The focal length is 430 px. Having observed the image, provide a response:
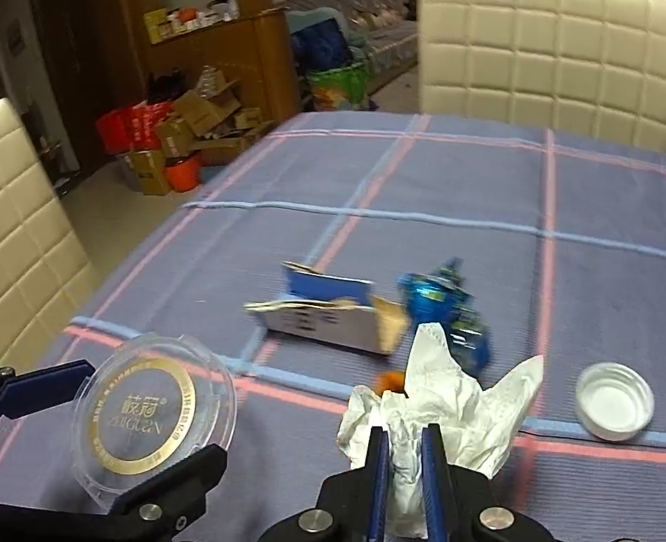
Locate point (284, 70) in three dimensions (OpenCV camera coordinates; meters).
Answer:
(-0.294, -1.083, 2.133)

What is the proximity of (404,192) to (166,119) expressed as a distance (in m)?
2.221

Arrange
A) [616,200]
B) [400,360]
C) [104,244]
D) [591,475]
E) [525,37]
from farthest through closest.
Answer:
[104,244] > [525,37] > [616,200] > [400,360] > [591,475]

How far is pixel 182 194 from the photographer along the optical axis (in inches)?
92.59

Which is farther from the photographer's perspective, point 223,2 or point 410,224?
point 223,2

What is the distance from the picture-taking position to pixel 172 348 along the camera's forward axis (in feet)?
0.609

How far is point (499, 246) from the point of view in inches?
10.95

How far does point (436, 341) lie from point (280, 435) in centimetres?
9.9

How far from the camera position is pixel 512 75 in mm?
528

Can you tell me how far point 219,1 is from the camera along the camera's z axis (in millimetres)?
2118

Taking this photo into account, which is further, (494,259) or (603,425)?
(494,259)

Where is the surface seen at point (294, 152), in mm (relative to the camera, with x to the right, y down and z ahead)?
(-46, -131, 464)

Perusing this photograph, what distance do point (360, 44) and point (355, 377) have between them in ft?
10.245

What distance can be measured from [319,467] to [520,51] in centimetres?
58.1

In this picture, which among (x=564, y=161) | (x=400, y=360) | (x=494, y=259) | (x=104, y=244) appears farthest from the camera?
(x=104, y=244)

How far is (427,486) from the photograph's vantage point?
8.7cm

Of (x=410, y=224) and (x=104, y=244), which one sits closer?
(x=410, y=224)

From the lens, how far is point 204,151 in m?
2.298

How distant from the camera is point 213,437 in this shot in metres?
0.159

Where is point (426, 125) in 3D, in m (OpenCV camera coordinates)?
(0.104, -0.173, 0.473)

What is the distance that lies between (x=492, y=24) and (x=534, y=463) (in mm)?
571

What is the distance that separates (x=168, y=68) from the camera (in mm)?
2258

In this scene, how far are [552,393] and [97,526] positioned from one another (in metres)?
0.200
